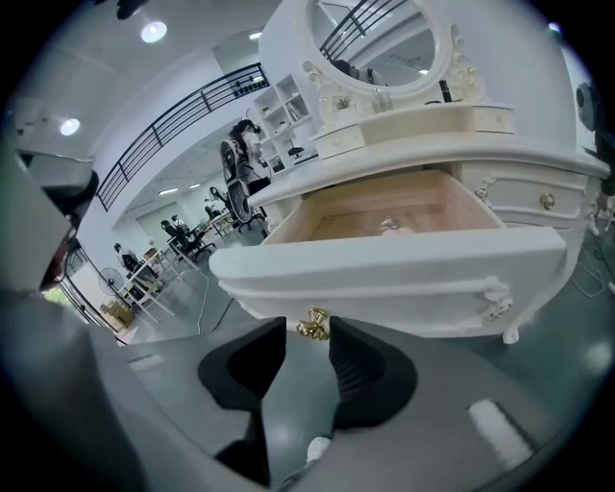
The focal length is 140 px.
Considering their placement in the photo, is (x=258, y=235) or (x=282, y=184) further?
(x=258, y=235)

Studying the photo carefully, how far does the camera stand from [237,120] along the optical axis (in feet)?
8.657

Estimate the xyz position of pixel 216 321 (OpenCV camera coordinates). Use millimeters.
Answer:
(-845, 714, 1147)

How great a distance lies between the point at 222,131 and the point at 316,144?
3.963 meters

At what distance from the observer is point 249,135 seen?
1.212 m

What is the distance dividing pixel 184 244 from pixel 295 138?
3.215m

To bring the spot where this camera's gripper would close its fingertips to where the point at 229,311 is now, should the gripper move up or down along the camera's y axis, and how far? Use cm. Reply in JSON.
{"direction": "down", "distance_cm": 58.1}

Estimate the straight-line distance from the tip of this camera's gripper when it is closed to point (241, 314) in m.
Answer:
1.320

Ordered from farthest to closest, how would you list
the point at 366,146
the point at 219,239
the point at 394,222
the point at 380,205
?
1. the point at 219,239
2. the point at 366,146
3. the point at 380,205
4. the point at 394,222

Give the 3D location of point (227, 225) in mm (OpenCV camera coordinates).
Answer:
(-2294, -587, 3872)

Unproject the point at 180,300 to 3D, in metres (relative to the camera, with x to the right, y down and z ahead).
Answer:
(-1.941, 0.841, 1.732)

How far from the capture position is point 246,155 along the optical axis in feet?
4.191

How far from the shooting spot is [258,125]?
1776mm

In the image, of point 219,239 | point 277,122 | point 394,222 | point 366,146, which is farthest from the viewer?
point 219,239

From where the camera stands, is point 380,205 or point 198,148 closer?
point 380,205

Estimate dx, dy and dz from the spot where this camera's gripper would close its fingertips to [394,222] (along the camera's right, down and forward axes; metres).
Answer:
(0.181, -0.099, 0.154)

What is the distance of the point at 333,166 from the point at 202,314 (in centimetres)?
182.2

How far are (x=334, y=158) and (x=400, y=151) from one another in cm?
29.2

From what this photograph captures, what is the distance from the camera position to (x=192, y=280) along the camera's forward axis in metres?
2.156

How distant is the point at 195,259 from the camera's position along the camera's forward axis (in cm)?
290.4

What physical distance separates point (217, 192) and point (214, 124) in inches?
71.08

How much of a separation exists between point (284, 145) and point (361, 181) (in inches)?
91.59

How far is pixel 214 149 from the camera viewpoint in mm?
3427

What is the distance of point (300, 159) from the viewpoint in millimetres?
2213

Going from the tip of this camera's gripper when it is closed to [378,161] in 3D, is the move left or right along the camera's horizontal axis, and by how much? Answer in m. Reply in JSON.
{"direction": "right", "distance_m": 0.124}

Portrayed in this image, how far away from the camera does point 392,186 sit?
28.5 centimetres

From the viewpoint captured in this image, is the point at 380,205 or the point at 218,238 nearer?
the point at 380,205
